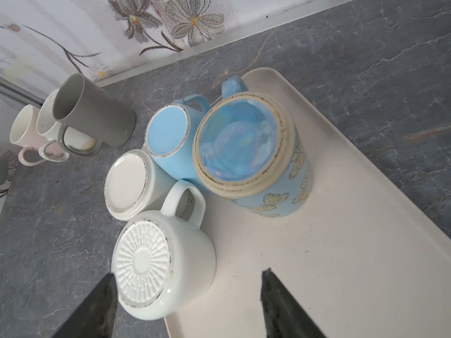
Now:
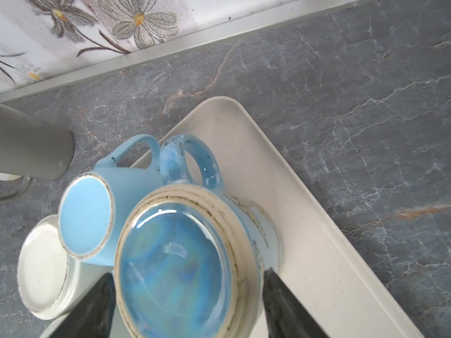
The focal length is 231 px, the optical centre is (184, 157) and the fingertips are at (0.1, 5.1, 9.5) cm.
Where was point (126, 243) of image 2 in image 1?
[204, 128]
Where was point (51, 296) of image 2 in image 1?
[133, 199]
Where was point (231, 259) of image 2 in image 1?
[277, 118]
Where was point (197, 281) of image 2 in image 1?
[254, 136]
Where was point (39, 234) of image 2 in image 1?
[123, 159]
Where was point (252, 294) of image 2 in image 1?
[291, 136]
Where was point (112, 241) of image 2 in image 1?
[188, 141]
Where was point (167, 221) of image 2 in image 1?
[232, 110]
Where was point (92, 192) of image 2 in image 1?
[172, 115]
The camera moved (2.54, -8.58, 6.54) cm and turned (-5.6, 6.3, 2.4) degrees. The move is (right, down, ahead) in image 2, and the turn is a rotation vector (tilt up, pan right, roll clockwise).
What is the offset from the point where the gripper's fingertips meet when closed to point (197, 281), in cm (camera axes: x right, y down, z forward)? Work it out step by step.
In image 1: (254, 136)
Lens distortion: small
Corrected for the turn = (254, 136) rotated by (5.6, -6.3, -2.4) degrees = (226, 111)
Disparity in y = 111 - 281 = -170 px
Pixels from centre = 111 - 157 = -46 px
Depth = (focal length · move down - pixels from centre · move ahead) / disparity = (231 · (-8.58) - (-46) · 6.54) / (-170) = (-1981.98 - (-300.84)) / (-170) = -1681.14 / (-170) = 9.9 cm
Right of the camera ≈ 0.6 cm
Down from the camera ≈ 5.0 cm
From the fingertips = (right, down, depth) - fingertips = (0.6, 5.0, 9.9) - (0.1, 5.1, 9.5) = (0.5, -0.1, 0.4) cm
Would closing now pinch that exact spot? yes
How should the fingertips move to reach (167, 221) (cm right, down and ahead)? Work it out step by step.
In image 1: (232, 110)
Lens distortion: small, but non-square pixels can throw off triangulation
Depth ≈ 12.1 cm
Right of the camera ≈ -0.9 cm
Down from the camera ≈ 3.1 cm
From the fingertips = (right, down, depth) - fingertips = (-0.9, 3.1, 12.1) - (0.1, 5.1, 9.5) = (-1.0, -2.0, 2.6) cm
Would closing now pinch that exact spot? no
